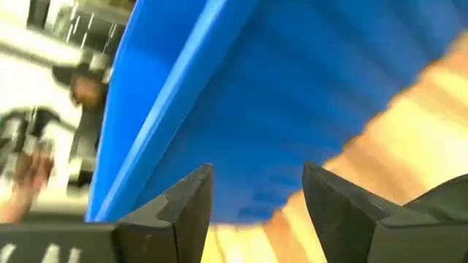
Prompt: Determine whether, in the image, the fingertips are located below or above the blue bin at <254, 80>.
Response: below

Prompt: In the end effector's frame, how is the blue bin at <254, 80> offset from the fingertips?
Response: 0.1 centimeters left, 3.2 centimeters up, 6.1 centimeters forward

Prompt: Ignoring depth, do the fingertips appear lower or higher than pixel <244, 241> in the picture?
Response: higher

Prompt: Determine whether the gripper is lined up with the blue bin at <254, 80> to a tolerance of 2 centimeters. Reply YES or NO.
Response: NO

